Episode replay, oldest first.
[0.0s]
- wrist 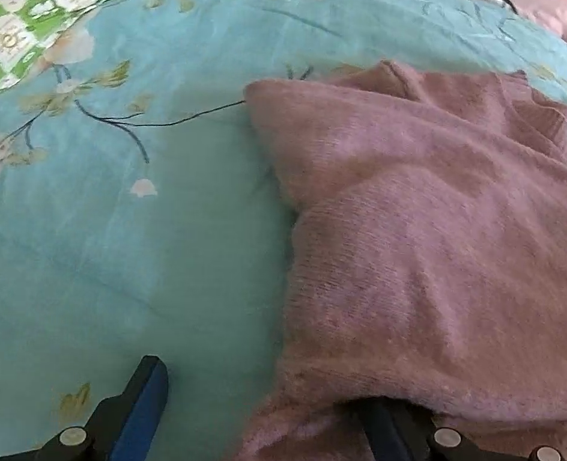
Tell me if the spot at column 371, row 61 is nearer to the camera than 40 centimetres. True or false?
True.
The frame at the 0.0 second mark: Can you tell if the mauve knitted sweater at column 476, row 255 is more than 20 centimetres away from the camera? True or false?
False.
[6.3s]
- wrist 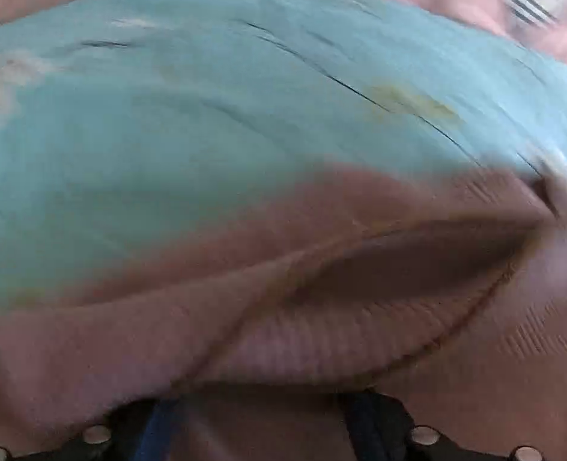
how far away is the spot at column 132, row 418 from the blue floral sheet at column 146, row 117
14.5 centimetres.
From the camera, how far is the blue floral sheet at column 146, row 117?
17.4 centimetres.
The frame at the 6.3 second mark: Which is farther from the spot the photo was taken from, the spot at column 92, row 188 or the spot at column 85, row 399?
The spot at column 92, row 188.
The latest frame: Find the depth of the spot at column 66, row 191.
15.0 centimetres.
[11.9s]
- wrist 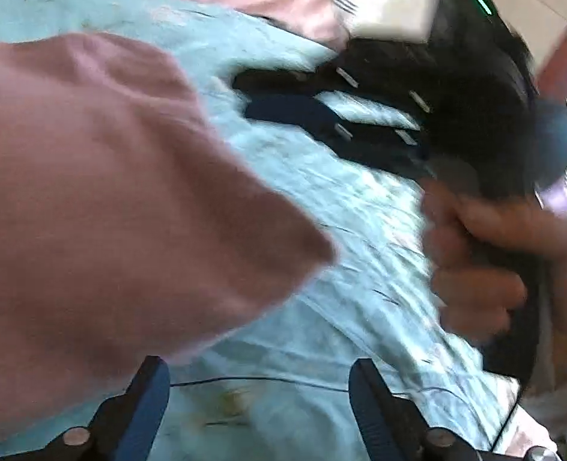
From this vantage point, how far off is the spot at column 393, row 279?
29.9 centimetres.
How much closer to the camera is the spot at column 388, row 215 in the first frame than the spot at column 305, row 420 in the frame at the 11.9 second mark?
5.8 centimetres.
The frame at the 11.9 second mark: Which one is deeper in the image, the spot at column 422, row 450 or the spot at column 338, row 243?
The spot at column 338, row 243.
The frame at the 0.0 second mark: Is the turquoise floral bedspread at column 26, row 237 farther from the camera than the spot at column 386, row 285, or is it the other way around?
The turquoise floral bedspread at column 26, row 237.
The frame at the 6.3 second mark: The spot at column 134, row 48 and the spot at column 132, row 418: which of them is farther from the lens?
The spot at column 134, row 48.
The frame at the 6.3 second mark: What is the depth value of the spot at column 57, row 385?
8.2 centimetres.
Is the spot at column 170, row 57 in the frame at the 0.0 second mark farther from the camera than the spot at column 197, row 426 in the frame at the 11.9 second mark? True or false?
True.
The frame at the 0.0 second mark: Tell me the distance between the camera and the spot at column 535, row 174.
15.6 centimetres.
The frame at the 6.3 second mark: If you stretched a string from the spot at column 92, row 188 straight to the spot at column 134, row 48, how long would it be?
10.5 centimetres.
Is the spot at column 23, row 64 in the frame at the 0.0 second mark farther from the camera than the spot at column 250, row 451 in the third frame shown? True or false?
True.
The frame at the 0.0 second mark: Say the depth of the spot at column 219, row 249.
15.2 centimetres.
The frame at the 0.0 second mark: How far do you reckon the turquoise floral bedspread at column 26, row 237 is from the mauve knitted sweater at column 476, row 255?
19.2 centimetres.
